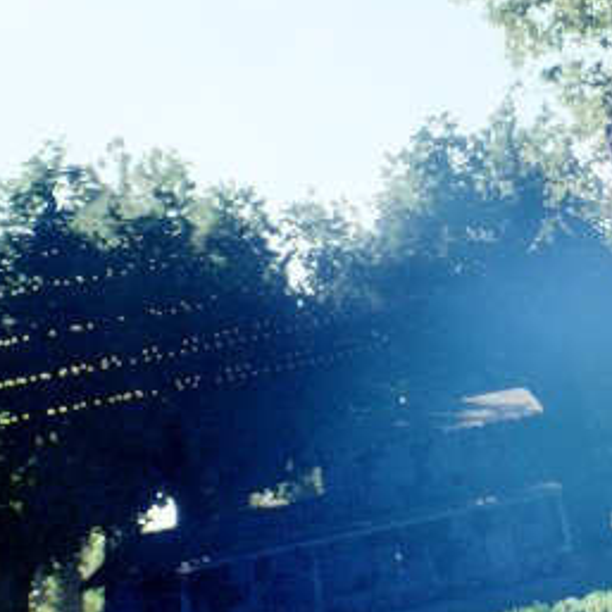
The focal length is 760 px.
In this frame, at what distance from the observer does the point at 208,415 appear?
189 feet

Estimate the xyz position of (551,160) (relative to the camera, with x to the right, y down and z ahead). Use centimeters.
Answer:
(795, -469, 2339)

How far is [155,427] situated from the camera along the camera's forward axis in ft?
213

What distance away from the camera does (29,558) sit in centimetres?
8890

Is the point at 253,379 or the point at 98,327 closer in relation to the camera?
the point at 98,327

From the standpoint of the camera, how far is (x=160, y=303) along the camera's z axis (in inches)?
2084

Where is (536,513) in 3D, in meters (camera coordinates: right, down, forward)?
(10.84, 9.66, 34.88)

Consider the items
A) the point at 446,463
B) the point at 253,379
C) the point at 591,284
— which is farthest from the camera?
the point at 591,284

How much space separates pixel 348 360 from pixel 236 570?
22995 mm

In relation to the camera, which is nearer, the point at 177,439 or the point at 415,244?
the point at 177,439

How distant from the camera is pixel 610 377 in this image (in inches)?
2314

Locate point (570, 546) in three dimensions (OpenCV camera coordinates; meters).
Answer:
(10.58, 9.60, 29.64)

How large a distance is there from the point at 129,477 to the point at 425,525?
3417 cm

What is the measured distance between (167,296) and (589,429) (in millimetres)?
30661

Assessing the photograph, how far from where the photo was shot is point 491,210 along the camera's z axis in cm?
6636

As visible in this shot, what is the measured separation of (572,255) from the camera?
176 ft

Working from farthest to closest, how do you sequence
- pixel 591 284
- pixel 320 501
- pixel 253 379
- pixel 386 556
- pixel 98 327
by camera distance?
pixel 591 284 → pixel 253 379 → pixel 98 327 → pixel 386 556 → pixel 320 501

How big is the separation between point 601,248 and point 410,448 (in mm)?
27534

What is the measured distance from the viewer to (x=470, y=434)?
120ft

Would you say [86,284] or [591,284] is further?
[591,284]

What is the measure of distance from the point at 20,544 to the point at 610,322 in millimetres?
57118

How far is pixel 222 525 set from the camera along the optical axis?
4113 cm

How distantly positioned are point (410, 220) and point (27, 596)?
56.0 m
